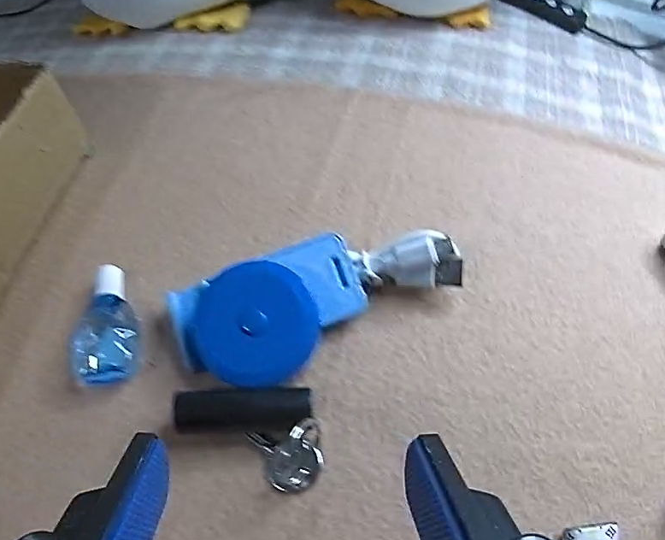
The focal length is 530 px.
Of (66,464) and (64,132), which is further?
(64,132)

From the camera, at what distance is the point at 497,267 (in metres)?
0.225

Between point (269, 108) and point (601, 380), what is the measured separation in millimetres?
221

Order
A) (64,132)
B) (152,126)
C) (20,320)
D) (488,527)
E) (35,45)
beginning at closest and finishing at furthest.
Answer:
(488,527) → (20,320) → (64,132) → (152,126) → (35,45)

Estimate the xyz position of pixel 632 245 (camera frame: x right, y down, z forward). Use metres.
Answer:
(0.146, -0.014, 0.226)

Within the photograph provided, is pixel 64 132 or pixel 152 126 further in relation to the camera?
pixel 152 126

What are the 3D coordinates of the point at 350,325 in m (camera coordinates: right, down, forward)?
(0.007, 0.023, 0.217)

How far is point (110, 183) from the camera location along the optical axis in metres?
0.271

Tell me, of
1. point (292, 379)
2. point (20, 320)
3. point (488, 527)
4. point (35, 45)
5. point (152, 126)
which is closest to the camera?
point (488, 527)

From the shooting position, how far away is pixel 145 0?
0.320 metres

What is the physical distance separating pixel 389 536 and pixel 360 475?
0.025 m

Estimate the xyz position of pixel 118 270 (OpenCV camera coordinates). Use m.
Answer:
(-0.098, -0.001, 0.230)

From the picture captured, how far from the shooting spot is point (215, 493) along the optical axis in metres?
0.184

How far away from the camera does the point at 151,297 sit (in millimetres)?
231

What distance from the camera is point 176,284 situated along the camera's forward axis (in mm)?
233

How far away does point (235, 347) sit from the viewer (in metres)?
0.194

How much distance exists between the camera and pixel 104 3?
13.03 inches

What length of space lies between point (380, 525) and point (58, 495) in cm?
13.3

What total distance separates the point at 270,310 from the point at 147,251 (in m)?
0.085

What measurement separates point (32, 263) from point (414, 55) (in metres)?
0.254

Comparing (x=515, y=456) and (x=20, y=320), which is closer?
(x=515, y=456)

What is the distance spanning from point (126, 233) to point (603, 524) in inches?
9.85

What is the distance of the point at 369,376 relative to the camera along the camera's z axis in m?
0.205
